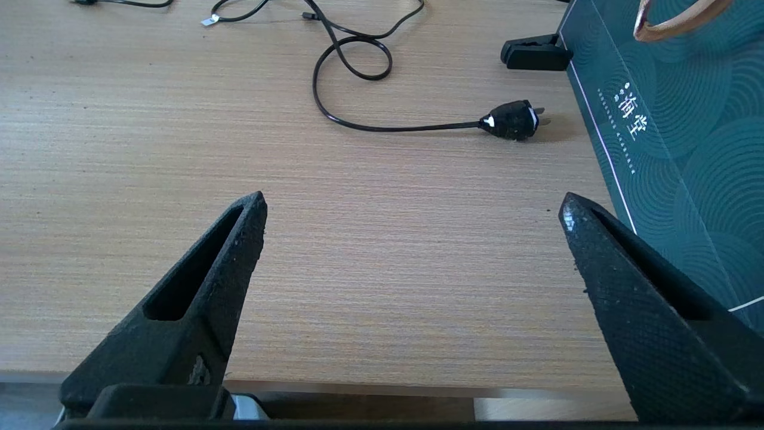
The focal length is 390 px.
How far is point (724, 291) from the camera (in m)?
0.229
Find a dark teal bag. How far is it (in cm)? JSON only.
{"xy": [669, 93], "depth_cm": 27.2}
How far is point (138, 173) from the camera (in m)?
0.313
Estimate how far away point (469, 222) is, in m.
0.309
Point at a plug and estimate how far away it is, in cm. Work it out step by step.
Pixel: (510, 121)
Endpoints: (505, 104), (522, 140)
Span in pixels = √((522 − 505)² + (140 − 104)²) = 40 px
True span ≈ 3.6 cm
Distance from the camera = focal length × true span ÷ span in pixels = 390 × 3.6 ÷ 40 = 35.1 cm
